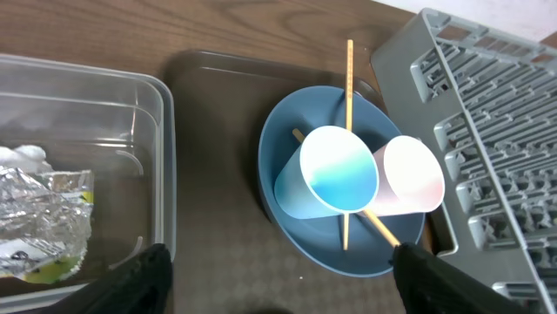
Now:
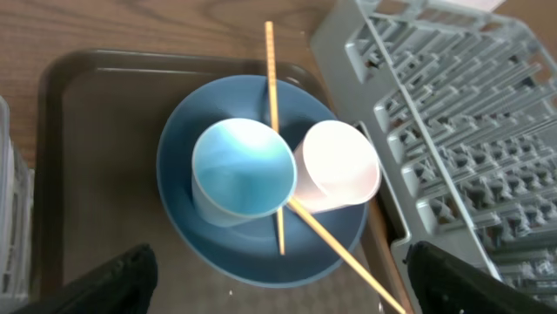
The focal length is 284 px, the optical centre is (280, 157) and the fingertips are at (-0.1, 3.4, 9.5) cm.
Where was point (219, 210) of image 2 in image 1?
[318, 203]
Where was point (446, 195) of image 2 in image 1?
[495, 215]
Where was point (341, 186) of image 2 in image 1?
[408, 195]
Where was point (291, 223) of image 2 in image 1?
[354, 224]
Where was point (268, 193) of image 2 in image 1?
[356, 193]
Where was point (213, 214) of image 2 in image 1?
[304, 205]
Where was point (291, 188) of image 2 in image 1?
[375, 191]
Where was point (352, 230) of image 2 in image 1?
[413, 234]
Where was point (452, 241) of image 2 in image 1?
[502, 257]
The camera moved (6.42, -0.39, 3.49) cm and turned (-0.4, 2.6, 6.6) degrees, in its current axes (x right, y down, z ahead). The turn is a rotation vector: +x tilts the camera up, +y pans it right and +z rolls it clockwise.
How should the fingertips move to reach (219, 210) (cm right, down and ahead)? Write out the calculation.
In image 1: (318, 203)
Lens distortion: small
Corrected for the turn = (318, 203) rotated by (0.4, -2.6, -6.6) degrees = (310, 197)
Shift in x = 310 - 219 = 91 px
Pixels from centre = 310 - 280 = 30 px
Depth = (focal length * move right - pixels from centre * move ahead) / shift = (284 * 6.42 - 30 * 3.49) / 91 = (1823.28 - 104.7) / 91 = 1718.58 / 91 = 18.9 cm
Right of the camera = (x - centre x) * depth / focal length = (219 - 280) * 18.9 / 284 = -4.1 cm
Down from the camera = (y - centre y) * depth / focal length = (210 - 157) * 18.9 / 284 = 3.5 cm
Offset = (right, down, depth) - fingertips = (-4.1, 3.5, 18.9) - (-0.1, 3.4, 9.5) = (-4.0, 0.1, 9.4) cm
If I closed now, would that point be between the fingertips? no
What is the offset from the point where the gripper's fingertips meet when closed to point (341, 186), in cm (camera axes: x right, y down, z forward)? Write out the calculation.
In image 1: (408, 195)
Lens distortion: small
Corrected for the turn = (408, 195) rotated by (0.4, -2.6, -6.6) degrees = (396, 178)
Shift in x = 396 - 341 = 55 px
Pixels from centre = 396 - 280 = 116 px
Depth = (focal length * move right - pixels from centre * move ahead) / shift = (284 * 6.42 - 116 * 3.49) / 55 = (1823.28 - 404.84) / 55 = 1418.44 / 55 = 25.8 cm
Right of the camera = (x - centre x) * depth / focal length = (341 - 280) * 25.8 / 284 = 5.5 cm
Down from the camera = (y - centre y) * depth / focal length = (186 - 157) * 25.8 / 284 = 2.6 cm
Offset = (right, down, depth) - fingertips = (5.5, 2.6, 25.8) - (-0.1, 3.4, 9.5) = (5.6, -0.8, 16.3) cm
If I closed now, would that point be between the fingertips? no
